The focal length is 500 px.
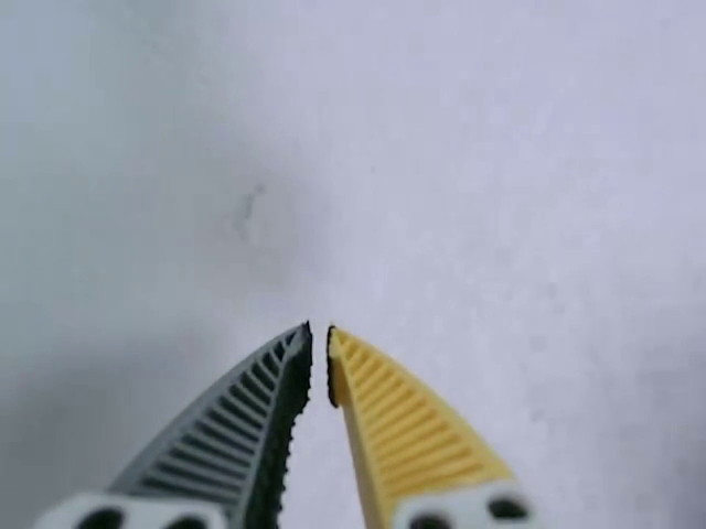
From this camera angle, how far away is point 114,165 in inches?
6.77

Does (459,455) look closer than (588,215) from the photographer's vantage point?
Yes

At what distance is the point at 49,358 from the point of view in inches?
6.51

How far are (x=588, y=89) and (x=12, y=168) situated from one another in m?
0.201

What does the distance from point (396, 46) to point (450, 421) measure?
0.133m

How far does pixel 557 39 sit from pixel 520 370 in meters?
0.116

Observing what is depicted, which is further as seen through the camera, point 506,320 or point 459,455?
point 506,320

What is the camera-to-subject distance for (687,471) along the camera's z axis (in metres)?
0.160

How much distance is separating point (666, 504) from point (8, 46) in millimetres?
273

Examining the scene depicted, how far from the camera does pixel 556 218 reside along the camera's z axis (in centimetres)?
16.9

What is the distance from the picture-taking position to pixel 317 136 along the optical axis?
0.173 m

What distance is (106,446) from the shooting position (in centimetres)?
16.3

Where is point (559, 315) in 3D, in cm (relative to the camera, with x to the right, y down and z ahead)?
(6.8, 1.7, 16.6)

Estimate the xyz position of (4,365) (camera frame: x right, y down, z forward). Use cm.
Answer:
(-11.6, 3.3, 16.5)

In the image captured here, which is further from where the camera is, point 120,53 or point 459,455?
point 120,53

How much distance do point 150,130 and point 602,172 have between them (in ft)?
0.512

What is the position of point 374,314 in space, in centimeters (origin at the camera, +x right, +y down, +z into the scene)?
(0.7, 1.6, 16.6)

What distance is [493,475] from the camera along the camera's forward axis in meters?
0.084

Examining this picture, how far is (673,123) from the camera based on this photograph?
17.2 centimetres

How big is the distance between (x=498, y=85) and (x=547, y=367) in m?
0.098

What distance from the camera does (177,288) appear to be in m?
0.168
